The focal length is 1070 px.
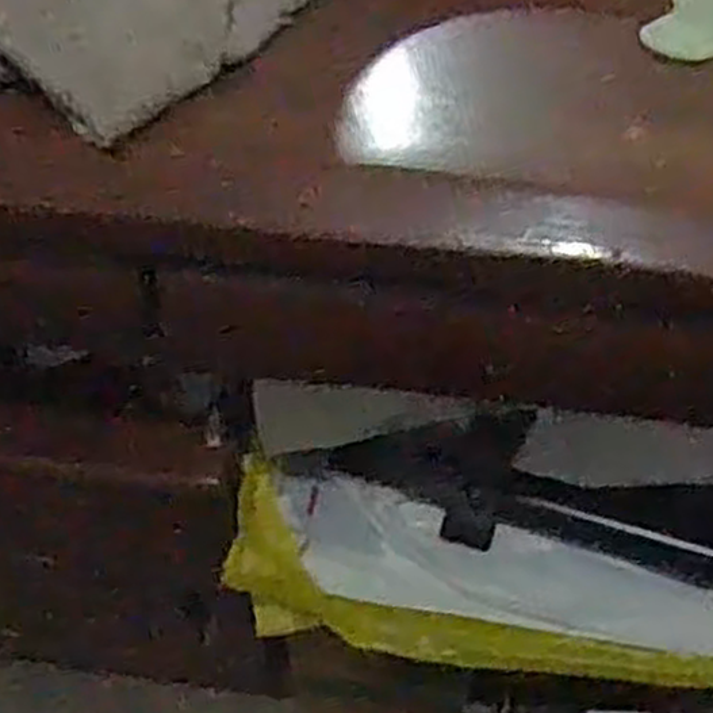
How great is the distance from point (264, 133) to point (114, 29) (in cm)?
6.7

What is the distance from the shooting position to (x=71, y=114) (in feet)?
1.36

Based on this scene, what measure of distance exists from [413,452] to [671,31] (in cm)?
28.9

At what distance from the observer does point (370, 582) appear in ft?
2.06

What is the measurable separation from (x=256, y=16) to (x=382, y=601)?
33.7cm

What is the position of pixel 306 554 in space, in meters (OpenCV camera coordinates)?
(-0.029, 0.117, 0.625)

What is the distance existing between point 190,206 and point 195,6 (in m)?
0.08

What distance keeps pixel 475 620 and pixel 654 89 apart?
1.084 ft

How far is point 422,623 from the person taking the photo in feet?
2.06

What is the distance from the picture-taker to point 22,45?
0.41m

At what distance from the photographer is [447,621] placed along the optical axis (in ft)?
2.06

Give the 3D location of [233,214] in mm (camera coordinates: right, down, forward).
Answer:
(-47, -54, 425)

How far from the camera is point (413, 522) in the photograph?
643mm

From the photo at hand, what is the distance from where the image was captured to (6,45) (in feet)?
1.33

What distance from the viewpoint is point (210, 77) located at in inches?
17.11

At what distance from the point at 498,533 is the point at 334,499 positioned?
0.10 meters

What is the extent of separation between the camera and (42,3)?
0.42 m

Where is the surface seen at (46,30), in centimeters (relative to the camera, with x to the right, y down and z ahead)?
(-11.3, -11.8, 41.2)
